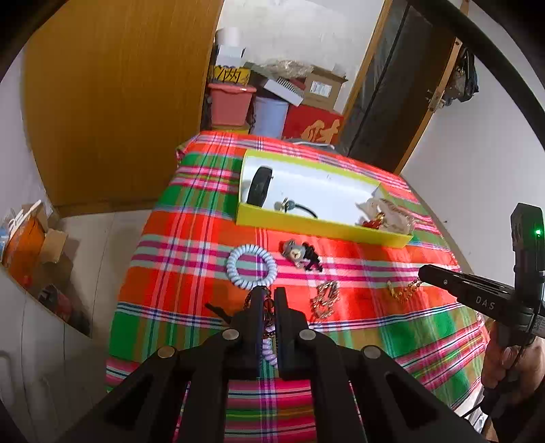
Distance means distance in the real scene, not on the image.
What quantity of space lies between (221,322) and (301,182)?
26.6 cm

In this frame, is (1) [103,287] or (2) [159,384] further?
(1) [103,287]

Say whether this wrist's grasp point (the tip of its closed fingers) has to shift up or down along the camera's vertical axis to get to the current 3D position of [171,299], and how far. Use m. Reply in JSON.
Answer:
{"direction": "down", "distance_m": 0.022}

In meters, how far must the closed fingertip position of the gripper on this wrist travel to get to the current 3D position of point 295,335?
0.06

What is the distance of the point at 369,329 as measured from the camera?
0.650ft

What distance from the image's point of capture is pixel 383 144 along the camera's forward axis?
1.81 m

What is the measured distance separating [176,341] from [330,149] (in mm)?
1147

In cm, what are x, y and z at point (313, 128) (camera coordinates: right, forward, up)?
(26.5, 113.2, 66.7)

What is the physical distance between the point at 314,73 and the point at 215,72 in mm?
529

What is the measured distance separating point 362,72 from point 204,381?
5.318 ft

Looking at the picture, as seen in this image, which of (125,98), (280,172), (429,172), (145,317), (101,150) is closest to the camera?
(145,317)

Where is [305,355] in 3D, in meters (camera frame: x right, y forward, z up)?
(0.013, 0.068, -0.043)

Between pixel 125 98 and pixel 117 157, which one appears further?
pixel 117 157

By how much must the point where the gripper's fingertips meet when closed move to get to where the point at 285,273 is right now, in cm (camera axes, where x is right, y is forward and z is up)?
(1.7, 9.5, -0.3)

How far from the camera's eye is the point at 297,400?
0.14m

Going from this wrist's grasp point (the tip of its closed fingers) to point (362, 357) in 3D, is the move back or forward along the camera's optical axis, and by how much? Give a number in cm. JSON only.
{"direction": "back", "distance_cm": 7.1}

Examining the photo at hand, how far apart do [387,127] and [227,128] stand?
166.4 centimetres

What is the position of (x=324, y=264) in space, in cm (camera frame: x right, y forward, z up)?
(6.6, 24.5, -3.2)

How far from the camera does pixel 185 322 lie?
6.46 inches

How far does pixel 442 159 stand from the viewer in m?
1.31

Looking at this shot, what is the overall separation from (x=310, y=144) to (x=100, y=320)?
1.23 meters

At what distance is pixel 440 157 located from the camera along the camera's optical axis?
1329mm

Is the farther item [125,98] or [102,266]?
[102,266]

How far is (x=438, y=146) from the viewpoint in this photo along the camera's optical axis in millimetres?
1317

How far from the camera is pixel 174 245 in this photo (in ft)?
0.69

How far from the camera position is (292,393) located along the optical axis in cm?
14.2

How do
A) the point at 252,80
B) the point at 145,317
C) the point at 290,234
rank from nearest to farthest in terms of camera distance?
1. the point at 145,317
2. the point at 290,234
3. the point at 252,80
